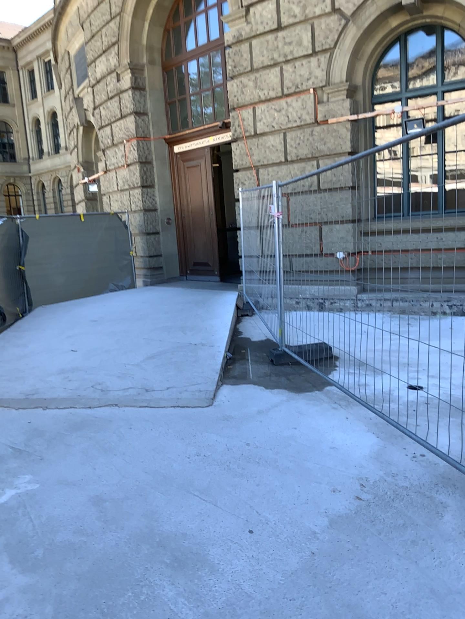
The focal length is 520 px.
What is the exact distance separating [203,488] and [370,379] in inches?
93.2

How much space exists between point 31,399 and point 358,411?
2918 millimetres

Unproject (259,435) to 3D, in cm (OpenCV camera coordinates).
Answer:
(18, 91, 370)

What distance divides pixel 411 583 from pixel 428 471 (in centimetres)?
103

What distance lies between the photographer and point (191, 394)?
4.65 meters

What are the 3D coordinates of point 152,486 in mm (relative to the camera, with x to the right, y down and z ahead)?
(-468, 1033, 2994)

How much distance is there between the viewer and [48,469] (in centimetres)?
330

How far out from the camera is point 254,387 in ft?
15.9

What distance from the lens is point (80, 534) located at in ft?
8.31

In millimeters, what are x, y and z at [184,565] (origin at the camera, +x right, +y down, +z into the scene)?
(-215, 1126, 2254)

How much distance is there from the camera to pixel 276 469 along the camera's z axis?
10.3ft

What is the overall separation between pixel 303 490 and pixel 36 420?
2410 millimetres

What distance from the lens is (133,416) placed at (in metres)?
4.23

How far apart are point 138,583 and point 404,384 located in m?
3.00

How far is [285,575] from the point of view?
85.1 inches

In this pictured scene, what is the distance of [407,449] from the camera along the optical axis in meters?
3.35

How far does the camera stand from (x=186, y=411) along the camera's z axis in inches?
170
